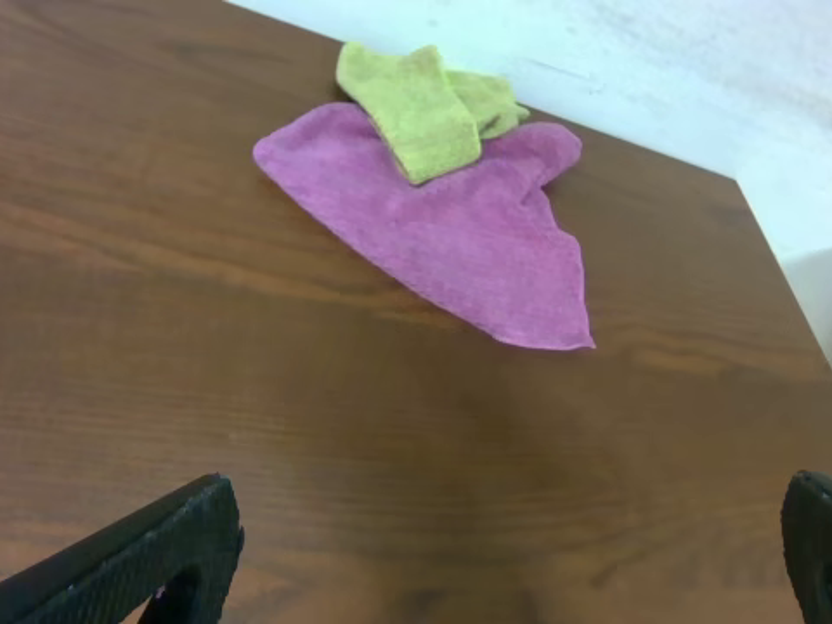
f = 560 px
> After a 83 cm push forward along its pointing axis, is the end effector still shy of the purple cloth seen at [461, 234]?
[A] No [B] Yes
A
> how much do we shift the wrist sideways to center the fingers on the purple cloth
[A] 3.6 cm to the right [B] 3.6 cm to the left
B
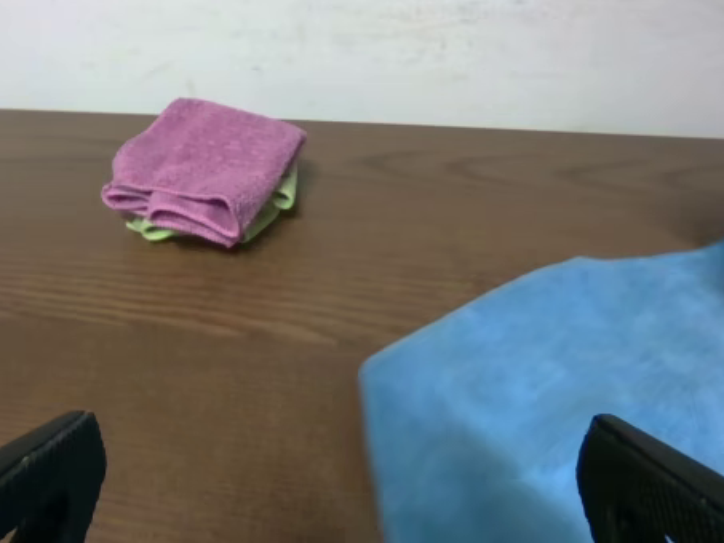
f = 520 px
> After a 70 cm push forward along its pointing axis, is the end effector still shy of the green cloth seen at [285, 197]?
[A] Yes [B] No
B
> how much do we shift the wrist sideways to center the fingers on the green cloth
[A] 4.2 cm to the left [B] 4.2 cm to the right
A
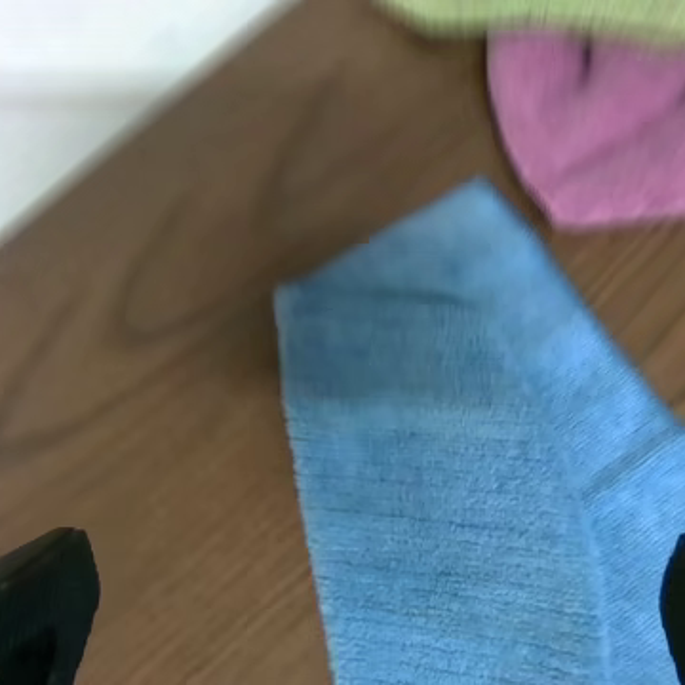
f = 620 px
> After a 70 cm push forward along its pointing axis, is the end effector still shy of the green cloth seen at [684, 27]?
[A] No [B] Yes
A
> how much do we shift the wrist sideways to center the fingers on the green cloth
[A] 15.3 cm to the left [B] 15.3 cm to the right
B
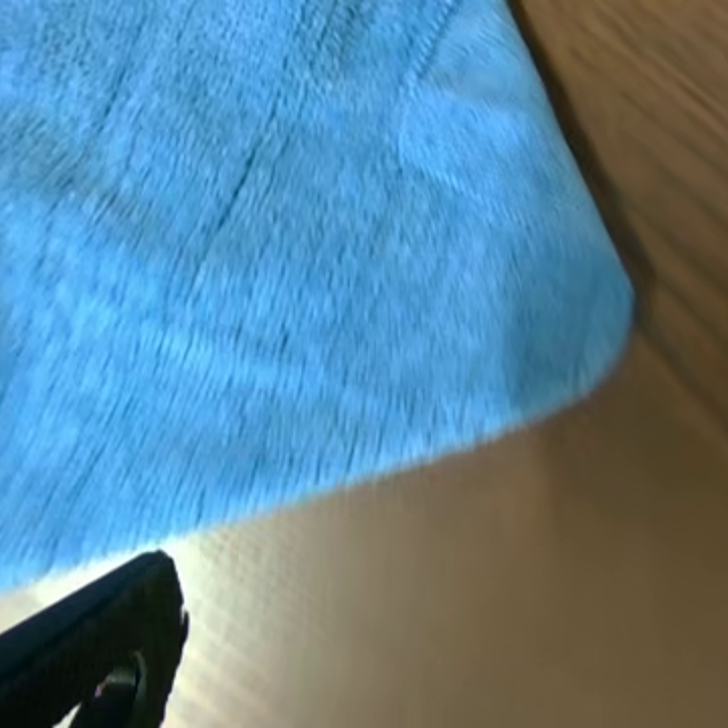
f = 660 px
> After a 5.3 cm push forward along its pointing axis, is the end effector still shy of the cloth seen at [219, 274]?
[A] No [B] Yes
B
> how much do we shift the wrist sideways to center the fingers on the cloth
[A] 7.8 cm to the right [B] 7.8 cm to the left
B
